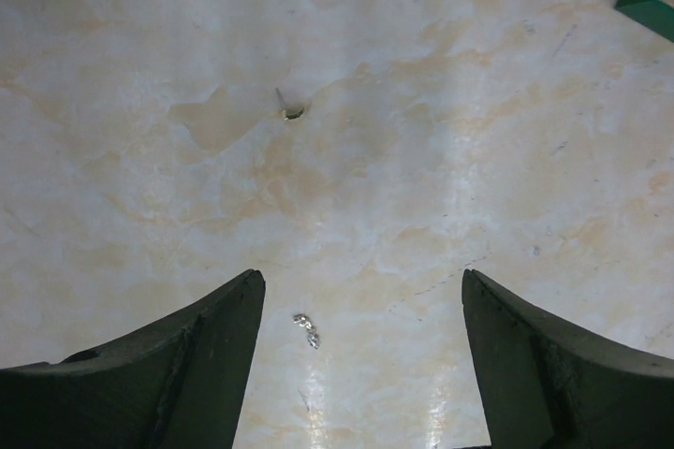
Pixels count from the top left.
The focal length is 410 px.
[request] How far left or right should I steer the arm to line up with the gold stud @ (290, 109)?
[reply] Best guess: 3.6 cm to the left.
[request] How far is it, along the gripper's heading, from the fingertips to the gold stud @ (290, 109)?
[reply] 9.5 cm or so.
